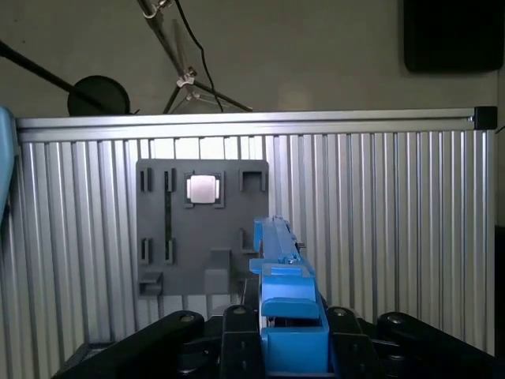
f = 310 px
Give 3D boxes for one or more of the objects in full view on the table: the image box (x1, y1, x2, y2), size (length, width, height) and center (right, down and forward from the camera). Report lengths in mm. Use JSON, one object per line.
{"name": "gray plastic fixture board", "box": [137, 159, 268, 296], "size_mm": [211, 201, 144], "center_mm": [-72, 63, 426]}

